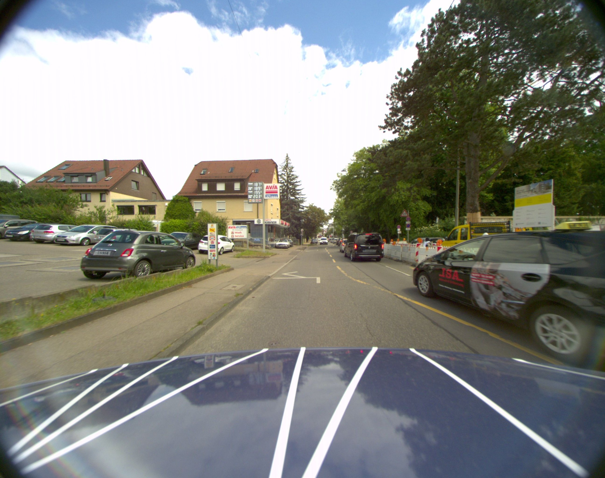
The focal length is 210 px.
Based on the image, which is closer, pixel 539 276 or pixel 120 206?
pixel 539 276

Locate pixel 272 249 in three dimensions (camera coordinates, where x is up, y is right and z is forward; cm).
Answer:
(-105, -413, 2765)

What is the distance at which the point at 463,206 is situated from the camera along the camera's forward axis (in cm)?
2803

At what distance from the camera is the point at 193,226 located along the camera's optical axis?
1954cm

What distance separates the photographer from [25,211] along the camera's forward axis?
64.7ft

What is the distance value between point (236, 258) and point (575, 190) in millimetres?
39270

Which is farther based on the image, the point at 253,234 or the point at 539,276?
the point at 253,234

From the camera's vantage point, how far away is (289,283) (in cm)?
801

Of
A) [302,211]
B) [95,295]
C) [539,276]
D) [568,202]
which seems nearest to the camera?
[539,276]

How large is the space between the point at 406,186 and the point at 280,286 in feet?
75.2

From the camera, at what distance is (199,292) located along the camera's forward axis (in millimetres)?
6449

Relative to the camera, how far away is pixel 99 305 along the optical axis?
440 cm

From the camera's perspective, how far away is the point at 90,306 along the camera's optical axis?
429cm

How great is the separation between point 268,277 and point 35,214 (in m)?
26.2

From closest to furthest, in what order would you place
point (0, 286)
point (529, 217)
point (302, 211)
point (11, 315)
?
1. point (11, 315)
2. point (0, 286)
3. point (529, 217)
4. point (302, 211)

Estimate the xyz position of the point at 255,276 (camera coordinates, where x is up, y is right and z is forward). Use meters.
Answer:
(-1.49, -2.05, 9.00)

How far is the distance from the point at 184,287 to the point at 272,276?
373 cm

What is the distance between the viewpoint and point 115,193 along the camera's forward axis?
1209 inches

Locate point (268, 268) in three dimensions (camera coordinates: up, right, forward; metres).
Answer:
(-1.53, -2.02, 12.20)

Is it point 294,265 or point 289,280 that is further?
point 294,265

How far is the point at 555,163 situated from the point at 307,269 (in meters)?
35.6

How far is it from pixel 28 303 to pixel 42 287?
199 centimetres

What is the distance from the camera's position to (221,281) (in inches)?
313
